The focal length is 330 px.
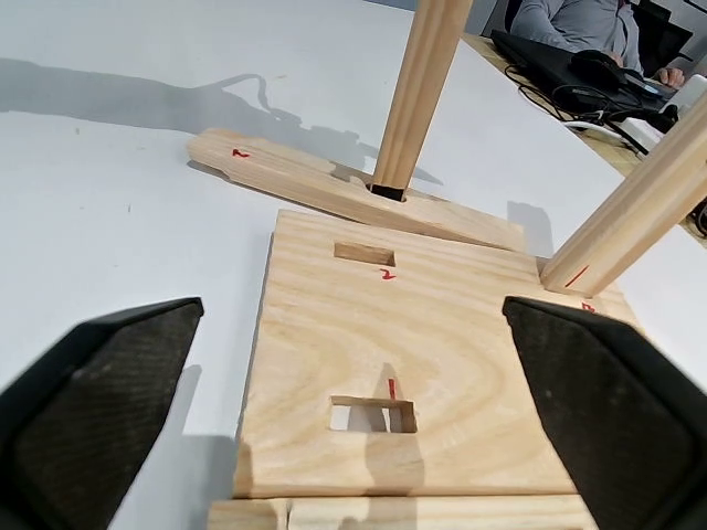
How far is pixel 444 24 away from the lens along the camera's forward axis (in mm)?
171

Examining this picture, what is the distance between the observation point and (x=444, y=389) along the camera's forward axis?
0.489ft

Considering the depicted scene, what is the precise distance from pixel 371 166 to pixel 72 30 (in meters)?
0.299

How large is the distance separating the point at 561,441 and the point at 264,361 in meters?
0.104

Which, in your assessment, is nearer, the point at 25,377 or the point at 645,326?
the point at 25,377

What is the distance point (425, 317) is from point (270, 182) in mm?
137

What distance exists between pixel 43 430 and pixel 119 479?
0.023 metres

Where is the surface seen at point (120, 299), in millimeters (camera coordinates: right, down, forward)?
(-110, 7, 159)

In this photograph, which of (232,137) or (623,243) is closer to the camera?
(623,243)

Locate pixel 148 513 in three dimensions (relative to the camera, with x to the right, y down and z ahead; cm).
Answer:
(-7.1, 8.0, 11.6)

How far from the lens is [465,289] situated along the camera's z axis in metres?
0.189

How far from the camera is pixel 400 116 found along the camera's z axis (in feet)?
0.667

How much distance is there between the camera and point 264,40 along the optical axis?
1.243ft

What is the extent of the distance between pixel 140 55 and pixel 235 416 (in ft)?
1.083

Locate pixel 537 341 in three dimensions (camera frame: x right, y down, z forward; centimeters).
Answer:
(4.5, 1.4, 8.3)

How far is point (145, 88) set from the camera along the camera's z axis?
265 mm

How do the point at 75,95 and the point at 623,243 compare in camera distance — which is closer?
the point at 623,243

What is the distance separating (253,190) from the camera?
228mm

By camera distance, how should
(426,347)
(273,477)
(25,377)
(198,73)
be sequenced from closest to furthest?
(25,377)
(273,477)
(426,347)
(198,73)

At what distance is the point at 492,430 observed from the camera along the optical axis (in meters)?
0.143

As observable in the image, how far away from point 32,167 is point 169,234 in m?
0.093

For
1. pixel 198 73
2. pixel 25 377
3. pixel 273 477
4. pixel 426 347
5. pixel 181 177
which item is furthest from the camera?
pixel 198 73

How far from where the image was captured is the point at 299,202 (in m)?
0.229
